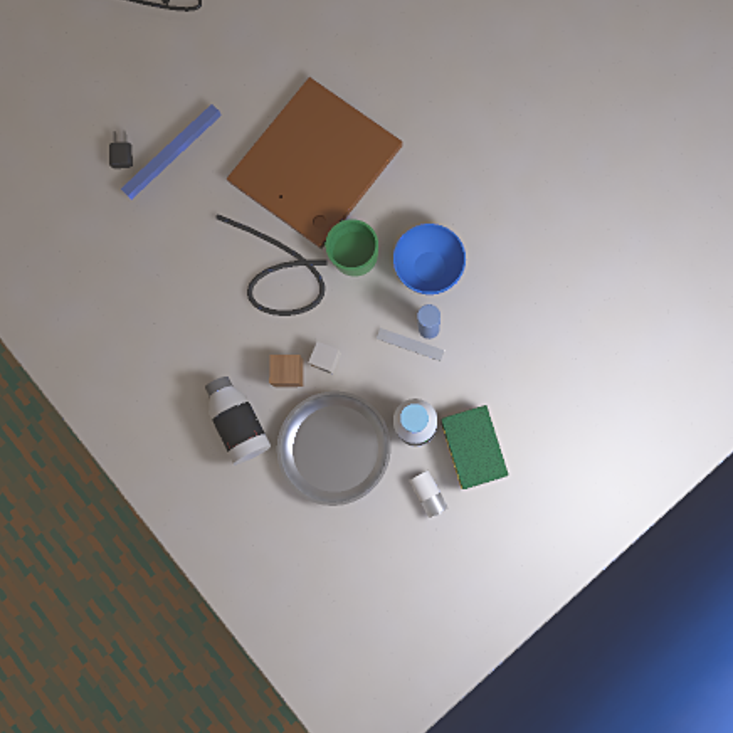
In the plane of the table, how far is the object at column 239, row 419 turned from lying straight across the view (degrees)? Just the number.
63
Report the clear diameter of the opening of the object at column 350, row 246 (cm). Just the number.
6
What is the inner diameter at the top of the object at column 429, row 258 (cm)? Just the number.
8
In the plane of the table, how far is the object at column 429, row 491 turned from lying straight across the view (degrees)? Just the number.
62
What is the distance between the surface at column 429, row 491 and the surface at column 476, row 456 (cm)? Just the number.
7
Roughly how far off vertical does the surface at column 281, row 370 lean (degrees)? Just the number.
90
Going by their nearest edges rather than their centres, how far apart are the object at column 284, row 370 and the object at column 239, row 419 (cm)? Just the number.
3
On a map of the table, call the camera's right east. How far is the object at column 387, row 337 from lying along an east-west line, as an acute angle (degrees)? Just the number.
20
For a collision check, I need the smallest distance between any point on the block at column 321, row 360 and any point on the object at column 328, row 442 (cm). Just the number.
2
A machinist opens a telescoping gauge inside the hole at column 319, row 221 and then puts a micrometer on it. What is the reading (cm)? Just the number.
2
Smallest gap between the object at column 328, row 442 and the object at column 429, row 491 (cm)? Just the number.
3
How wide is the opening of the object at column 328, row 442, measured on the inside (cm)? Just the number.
13
